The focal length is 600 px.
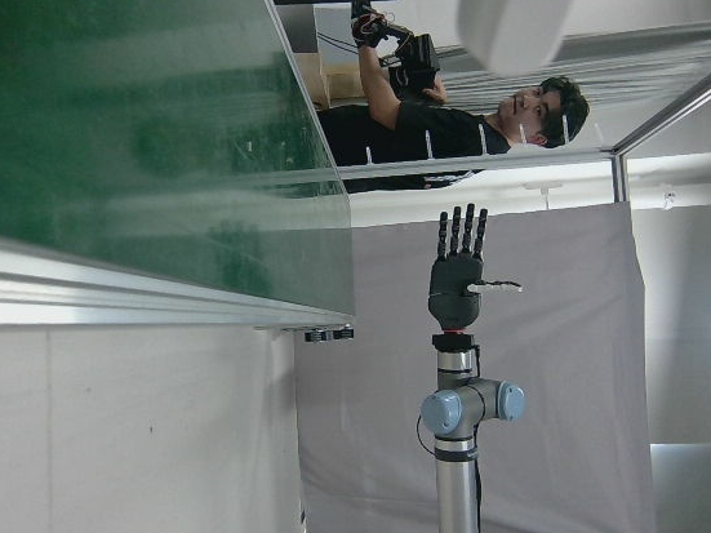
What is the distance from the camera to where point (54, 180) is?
0.552ft

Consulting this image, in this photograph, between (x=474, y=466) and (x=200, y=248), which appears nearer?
(x=200, y=248)

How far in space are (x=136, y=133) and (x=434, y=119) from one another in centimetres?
177.6

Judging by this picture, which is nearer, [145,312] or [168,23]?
[145,312]

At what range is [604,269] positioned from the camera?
1.645 meters

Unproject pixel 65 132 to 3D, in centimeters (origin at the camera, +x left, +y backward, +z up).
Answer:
(8.6, -17.5, 4.0)

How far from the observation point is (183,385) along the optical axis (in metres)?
0.821

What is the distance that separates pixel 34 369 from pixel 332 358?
123.9 centimetres

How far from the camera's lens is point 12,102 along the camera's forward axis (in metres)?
0.150

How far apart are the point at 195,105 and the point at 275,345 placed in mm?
1190

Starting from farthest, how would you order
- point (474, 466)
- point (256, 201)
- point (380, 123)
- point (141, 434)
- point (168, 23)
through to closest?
1. point (380, 123)
2. point (474, 466)
3. point (141, 434)
4. point (256, 201)
5. point (168, 23)

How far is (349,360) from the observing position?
169.1cm

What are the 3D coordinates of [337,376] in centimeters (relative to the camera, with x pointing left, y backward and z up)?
(5.2, -169.0, -31.2)

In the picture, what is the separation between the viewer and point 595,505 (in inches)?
62.78

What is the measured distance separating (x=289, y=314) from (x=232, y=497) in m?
0.586

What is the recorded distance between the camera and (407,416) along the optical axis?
5.464 feet

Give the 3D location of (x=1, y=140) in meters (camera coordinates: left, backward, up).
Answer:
(0.088, -0.146, 0.032)

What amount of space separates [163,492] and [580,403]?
1233 millimetres

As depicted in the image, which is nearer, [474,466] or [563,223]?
[474,466]

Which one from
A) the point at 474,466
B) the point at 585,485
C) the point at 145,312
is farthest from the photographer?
the point at 585,485

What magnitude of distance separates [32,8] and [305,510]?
169.1 centimetres

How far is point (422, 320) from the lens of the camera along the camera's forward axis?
5.521 ft

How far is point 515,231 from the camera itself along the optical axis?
167.7cm
